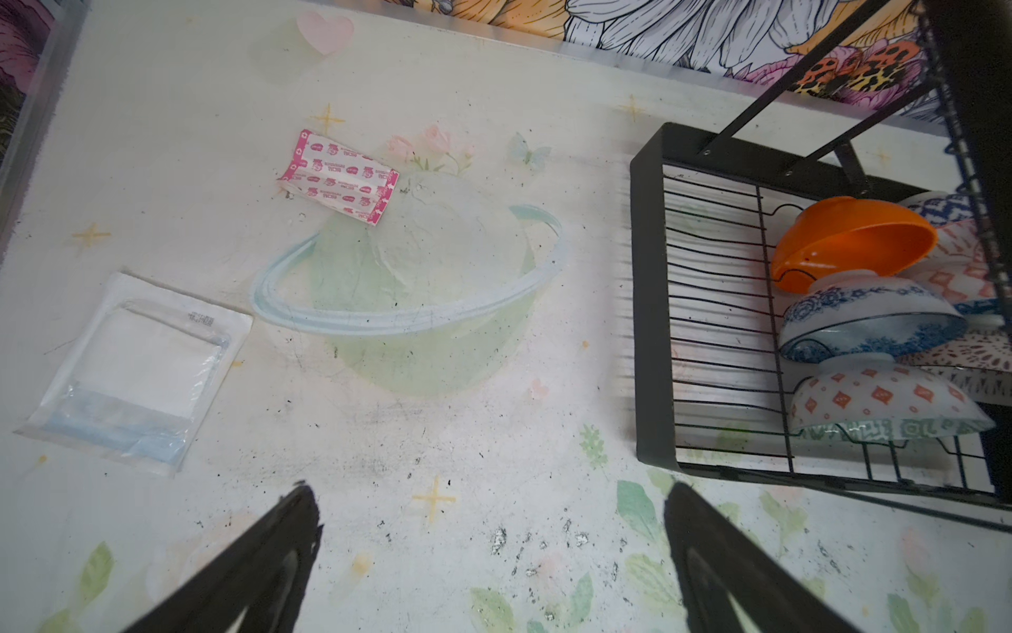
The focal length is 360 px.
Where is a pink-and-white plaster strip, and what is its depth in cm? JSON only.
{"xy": [339, 178], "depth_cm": 31.8}
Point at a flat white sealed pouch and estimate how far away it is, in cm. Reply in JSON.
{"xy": [137, 372], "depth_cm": 25.3}
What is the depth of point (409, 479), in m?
0.276
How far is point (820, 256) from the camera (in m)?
0.346
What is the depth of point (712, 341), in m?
0.357
